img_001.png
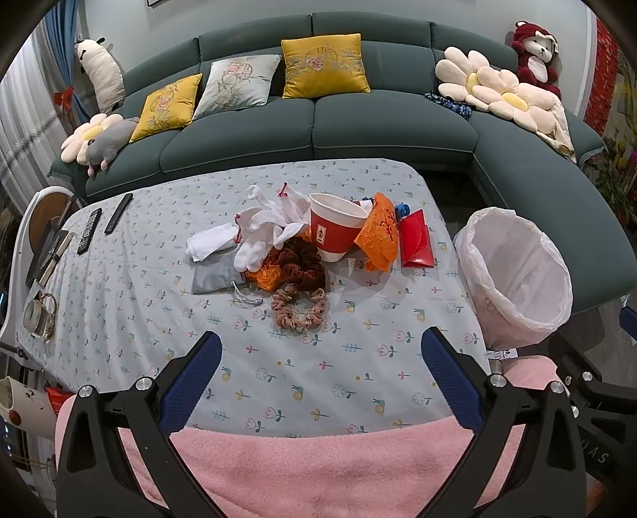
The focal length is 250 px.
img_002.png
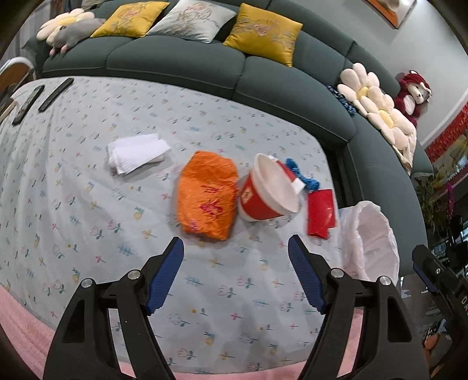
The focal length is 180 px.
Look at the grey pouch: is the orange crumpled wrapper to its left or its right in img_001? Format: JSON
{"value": "right"}

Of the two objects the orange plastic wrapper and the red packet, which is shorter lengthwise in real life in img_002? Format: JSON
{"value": "red packet"}

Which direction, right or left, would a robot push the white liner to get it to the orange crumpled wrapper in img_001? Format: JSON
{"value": "left"}

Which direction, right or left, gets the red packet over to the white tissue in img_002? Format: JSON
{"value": "left"}

